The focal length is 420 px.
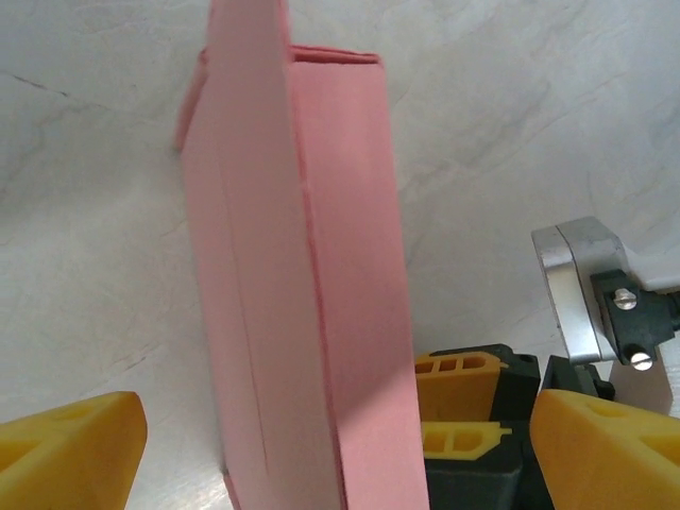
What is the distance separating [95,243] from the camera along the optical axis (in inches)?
6.53

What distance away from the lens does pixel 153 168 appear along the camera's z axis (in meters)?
0.174

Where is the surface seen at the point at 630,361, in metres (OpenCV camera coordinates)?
(0.087, 0.031, 0.121)

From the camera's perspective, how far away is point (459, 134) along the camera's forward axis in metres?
0.240

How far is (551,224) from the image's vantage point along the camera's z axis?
0.274m

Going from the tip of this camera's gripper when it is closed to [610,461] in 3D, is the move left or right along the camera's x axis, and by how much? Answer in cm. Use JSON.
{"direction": "right", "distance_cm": 4.5}

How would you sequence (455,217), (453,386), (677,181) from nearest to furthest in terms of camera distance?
(453,386) < (455,217) < (677,181)

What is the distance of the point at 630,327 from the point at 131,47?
0.205 meters

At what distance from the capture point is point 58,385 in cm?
16.2

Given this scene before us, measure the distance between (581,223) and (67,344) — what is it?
7.83 inches

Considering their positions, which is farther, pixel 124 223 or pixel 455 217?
pixel 455 217

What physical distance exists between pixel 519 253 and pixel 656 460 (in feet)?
0.705

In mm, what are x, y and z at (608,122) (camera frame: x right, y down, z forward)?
(196, -96, 295)

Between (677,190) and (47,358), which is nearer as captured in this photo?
(47,358)

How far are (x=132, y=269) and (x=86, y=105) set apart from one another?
67 millimetres

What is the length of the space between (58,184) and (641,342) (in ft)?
0.678

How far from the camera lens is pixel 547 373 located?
0.577 ft

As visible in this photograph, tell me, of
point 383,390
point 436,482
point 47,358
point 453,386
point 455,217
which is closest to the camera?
point 383,390

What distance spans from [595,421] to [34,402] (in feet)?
0.607

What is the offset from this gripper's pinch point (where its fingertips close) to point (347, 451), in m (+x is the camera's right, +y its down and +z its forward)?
(0.002, -0.002, -0.022)

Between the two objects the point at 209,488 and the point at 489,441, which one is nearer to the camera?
the point at 489,441

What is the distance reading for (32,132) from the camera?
15.6cm

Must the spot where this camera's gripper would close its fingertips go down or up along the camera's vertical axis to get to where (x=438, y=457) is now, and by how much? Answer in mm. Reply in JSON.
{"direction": "down", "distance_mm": 31}

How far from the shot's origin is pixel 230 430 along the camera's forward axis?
0.171 meters

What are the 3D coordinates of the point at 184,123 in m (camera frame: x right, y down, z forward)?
(-0.063, -0.056, 0.174)

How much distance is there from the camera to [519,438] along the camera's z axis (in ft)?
0.442

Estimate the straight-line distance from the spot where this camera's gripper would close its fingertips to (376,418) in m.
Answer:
0.022
